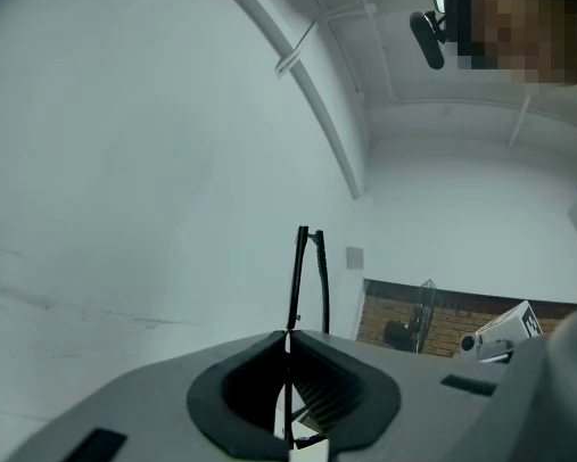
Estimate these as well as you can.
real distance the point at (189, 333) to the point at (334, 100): 1.35 meters
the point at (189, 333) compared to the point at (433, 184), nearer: The point at (189, 333)
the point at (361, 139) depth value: 1.51 meters
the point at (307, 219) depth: 0.84 meters
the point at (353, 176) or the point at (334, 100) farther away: The point at (353, 176)
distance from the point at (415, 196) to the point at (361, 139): 0.76 meters
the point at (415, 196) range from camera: 1.47 meters
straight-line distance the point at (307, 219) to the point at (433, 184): 1.54 meters
